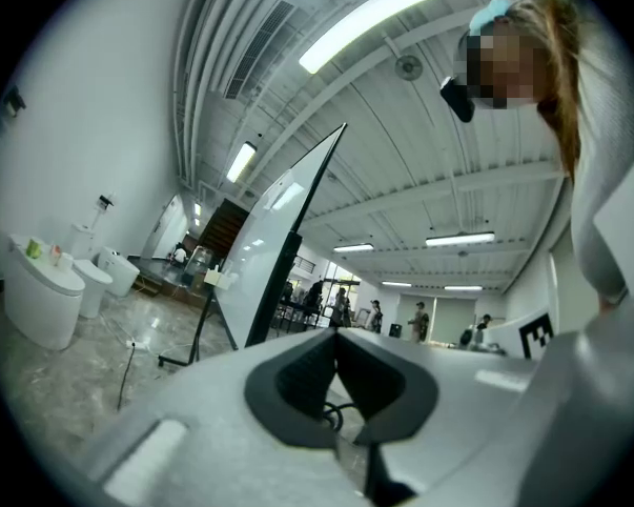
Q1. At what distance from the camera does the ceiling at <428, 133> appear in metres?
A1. 1.15

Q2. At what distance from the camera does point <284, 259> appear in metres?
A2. 0.34

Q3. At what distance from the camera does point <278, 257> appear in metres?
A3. 0.35

